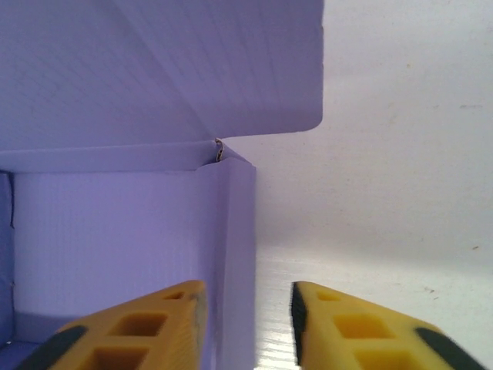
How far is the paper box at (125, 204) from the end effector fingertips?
9.9 cm
